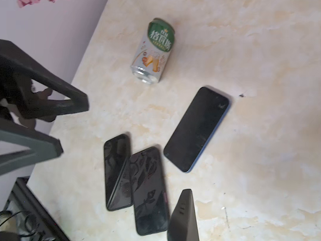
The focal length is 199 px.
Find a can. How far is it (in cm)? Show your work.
Position in the image: (152, 51)
Endpoints: (139, 45), (168, 57)
Span in pixels = sqrt((168 - 139)^2 + (57 - 45)^2) = 31 px
Actual span: about 6.4 cm
Depth = focal length * actual span / span in pixels = 199 * 6.4 / 31 = 41.1 cm
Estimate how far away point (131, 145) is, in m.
0.443
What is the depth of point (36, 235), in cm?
50.3
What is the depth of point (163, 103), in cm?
42.7
